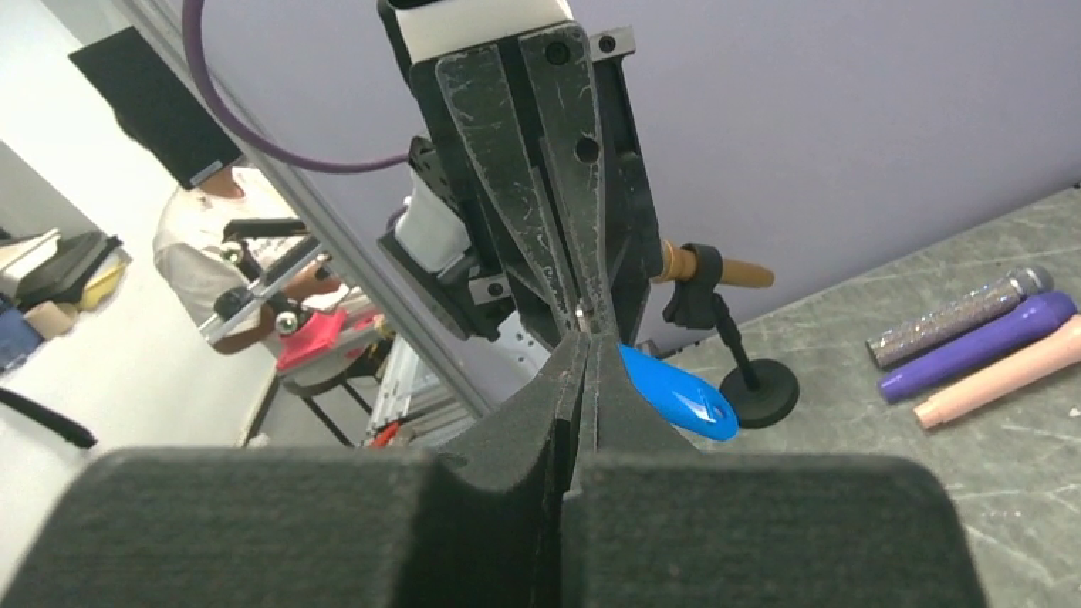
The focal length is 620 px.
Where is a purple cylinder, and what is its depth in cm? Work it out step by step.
Pixel: (1043, 313)
Endpoints: (883, 394), (1072, 299)
Size in the image = sqrt((1072 - 883)^2 + (394 - 299)^2) = 212 px
Real size: about 23.5 cm
Depth = focal length * real size / size in the image = 620 * 23.5 / 212 = 68.7 cm
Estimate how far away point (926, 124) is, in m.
0.854
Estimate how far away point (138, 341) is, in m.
2.569
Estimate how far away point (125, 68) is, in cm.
78.3
